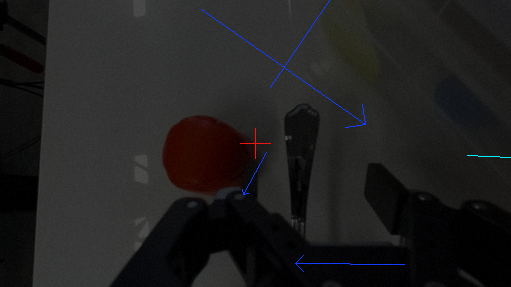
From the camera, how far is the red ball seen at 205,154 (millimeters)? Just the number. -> 174
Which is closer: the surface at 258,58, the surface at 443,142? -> surface at 443,142
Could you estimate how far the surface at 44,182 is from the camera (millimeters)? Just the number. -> 239
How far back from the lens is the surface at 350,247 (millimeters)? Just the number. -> 95
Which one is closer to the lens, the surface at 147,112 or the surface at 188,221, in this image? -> surface at 188,221
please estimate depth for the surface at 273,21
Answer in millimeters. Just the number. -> 234
